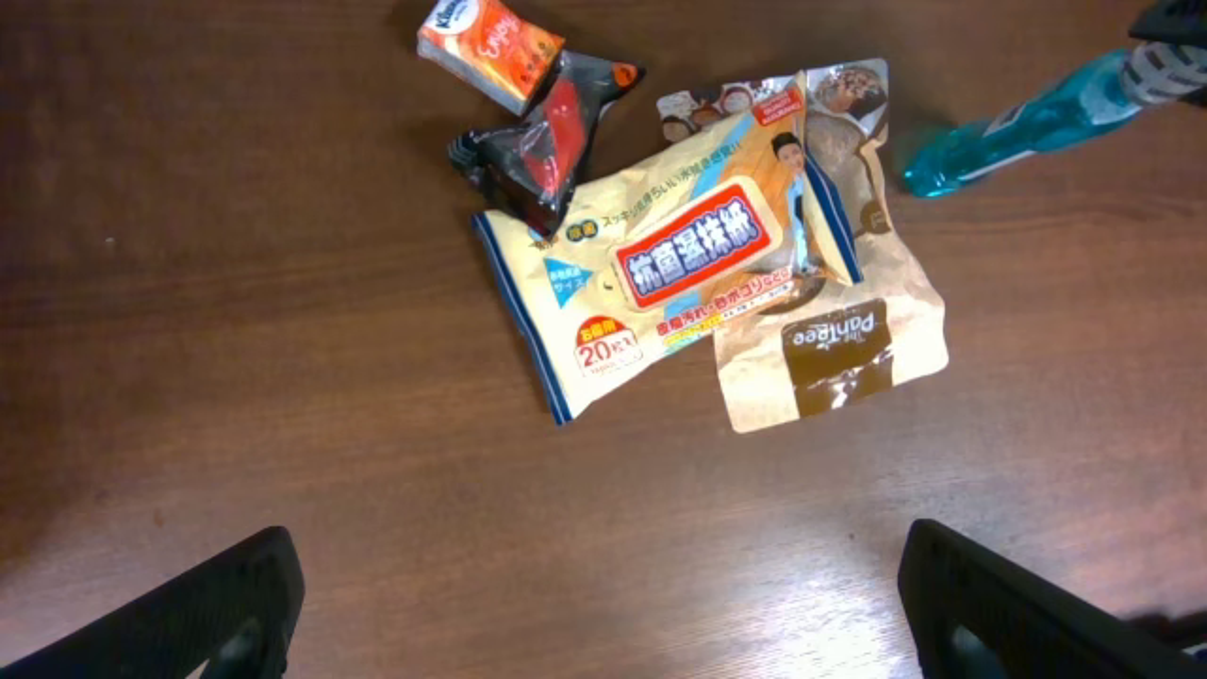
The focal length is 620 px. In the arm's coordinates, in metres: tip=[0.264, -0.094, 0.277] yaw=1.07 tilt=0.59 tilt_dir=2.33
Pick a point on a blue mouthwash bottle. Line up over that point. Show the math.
Blue mouthwash bottle: at (1128, 82)
Where the gripper would land: (506, 440)
Offset right in the image ~ 0.287 m
Offset up in the image ~ 0.181 m
Image right, in the arm's axes = (cos(yaw), sin(yaw)) = (cos(1.07), sin(1.07)) = (0.480, 0.877)
Image up, in the arm's axes = (-sin(yaw), cos(yaw)) = (-0.877, 0.480)
Move = offset right * image right + offset up * image up = 0.287 * (0.480, 0.877) + 0.181 * (-0.877, 0.480) = (-0.021, 0.339) m
Goal = tip + move = (0.264, -0.094) + (-0.021, 0.339) = (0.243, 0.245) m
Distance to move = sqrt((-0.021)**2 + 0.339**2) = 0.340 m
Lined up before moving (within 0.02 m)? 0.340 >= 0.02, so no
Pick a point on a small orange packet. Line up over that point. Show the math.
Small orange packet: at (496, 49)
Where the gripper would land: (506, 440)
Offset right in the image ~ -0.014 m
Offset up in the image ~ 0.230 m
Image right, in the arm's axes = (cos(yaw), sin(yaw)) = (cos(1.07), sin(1.07)) = (0.480, 0.877)
Image up, in the arm's axes = (-sin(yaw), cos(yaw)) = (-0.877, 0.480)
Move = offset right * image right + offset up * image up = -0.014 * (0.480, 0.877) + 0.230 * (-0.877, 0.480) = (-0.208, 0.098) m
Goal = tip + move = (0.264, -0.094) + (-0.208, 0.098) = (0.056, 0.004) m
Distance to move = sqrt((-0.208)**2 + 0.098**2) = 0.230 m
Lined up before moving (within 0.02 m)? 0.230 >= 0.02, so no
